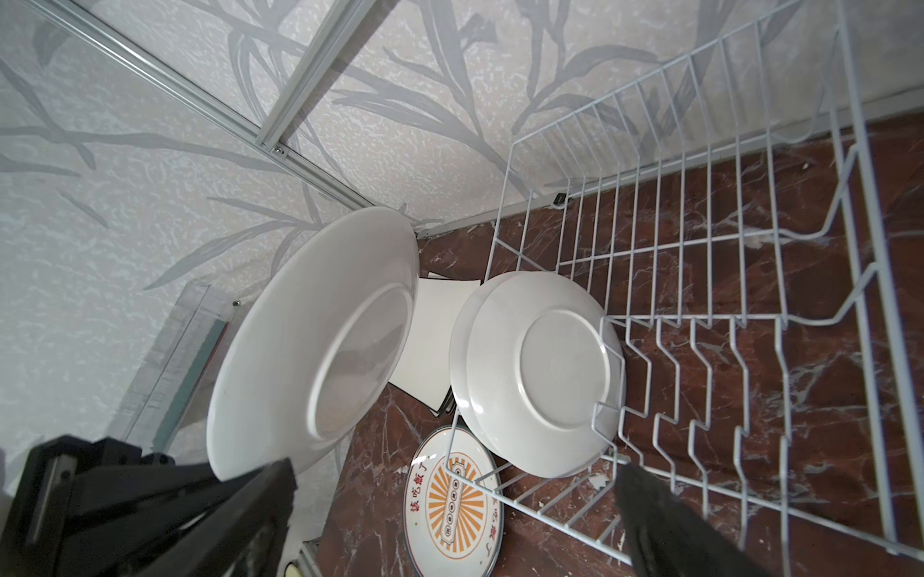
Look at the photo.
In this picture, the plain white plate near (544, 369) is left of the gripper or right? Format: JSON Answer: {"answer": "right"}
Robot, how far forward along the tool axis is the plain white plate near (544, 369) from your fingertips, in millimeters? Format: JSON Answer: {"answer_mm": 190}
